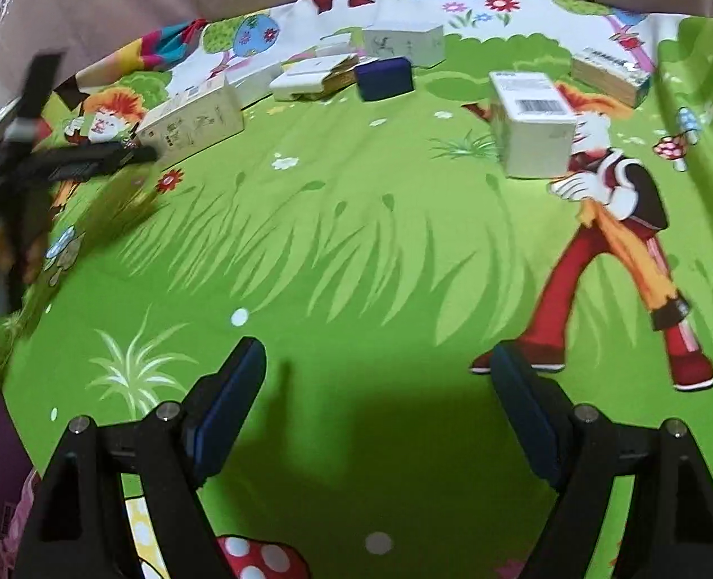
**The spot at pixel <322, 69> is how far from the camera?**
about 0.264 m

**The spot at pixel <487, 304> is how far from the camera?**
about 0.140 m

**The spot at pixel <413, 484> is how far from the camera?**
about 0.110 m

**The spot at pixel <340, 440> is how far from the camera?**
about 0.125 m

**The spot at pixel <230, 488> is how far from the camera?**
about 0.121 m

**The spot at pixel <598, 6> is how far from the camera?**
about 0.236 m

